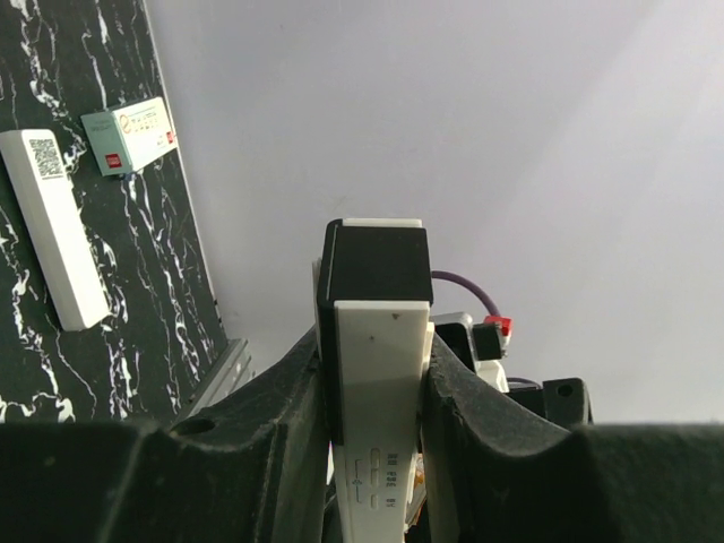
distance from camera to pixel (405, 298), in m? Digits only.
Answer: 0.09
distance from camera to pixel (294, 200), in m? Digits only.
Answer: 0.73
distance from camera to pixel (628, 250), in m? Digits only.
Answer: 0.72
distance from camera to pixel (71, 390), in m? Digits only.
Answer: 0.39
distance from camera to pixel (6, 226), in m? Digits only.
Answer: 0.34
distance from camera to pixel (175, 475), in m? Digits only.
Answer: 0.04
